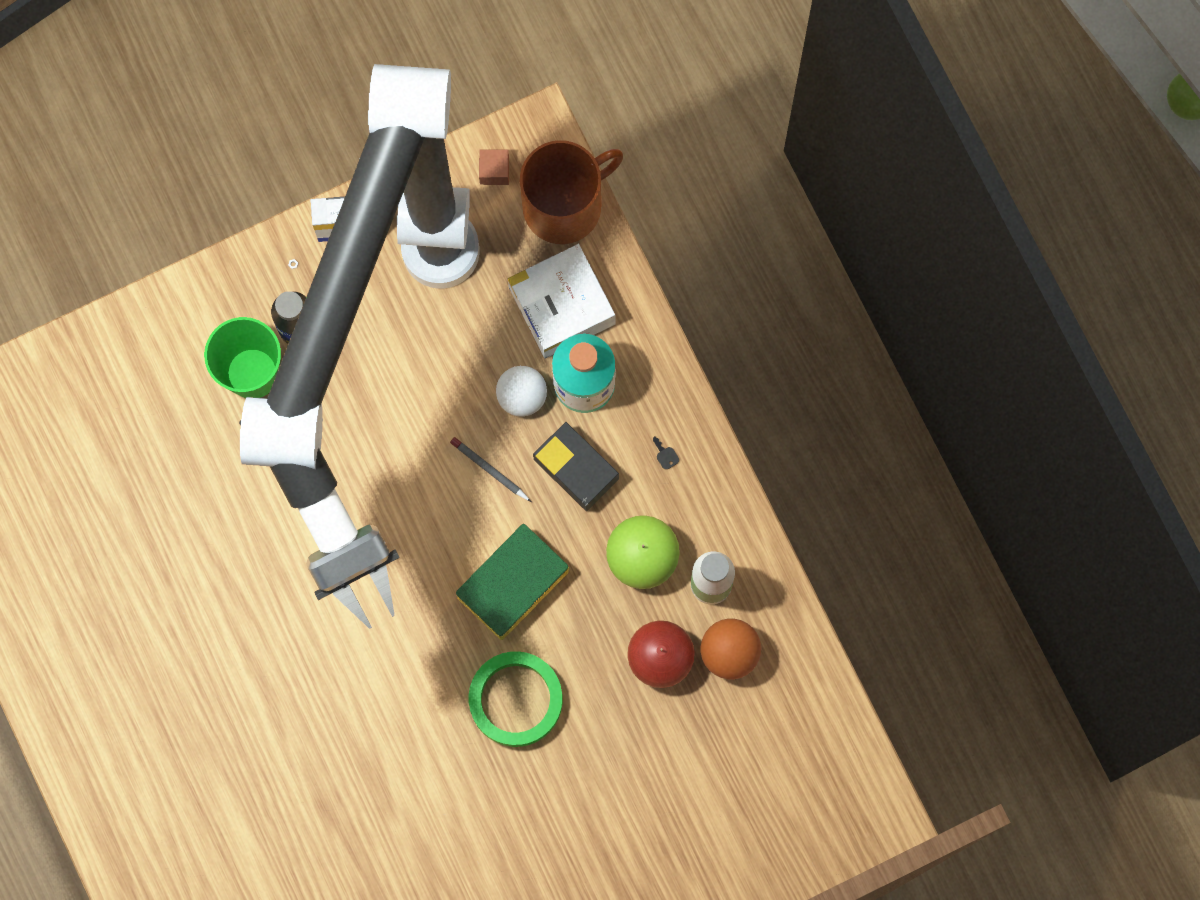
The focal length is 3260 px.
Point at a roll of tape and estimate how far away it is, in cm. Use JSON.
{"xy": [508, 662], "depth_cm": 358.2}
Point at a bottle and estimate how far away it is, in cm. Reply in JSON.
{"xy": [584, 373], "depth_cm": 353.8}
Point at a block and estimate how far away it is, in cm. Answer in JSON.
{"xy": [493, 167], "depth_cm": 367.5}
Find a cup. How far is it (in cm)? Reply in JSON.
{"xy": [243, 356], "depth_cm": 366.6}
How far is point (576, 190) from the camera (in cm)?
370.0
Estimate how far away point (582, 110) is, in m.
4.62
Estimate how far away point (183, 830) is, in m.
3.57
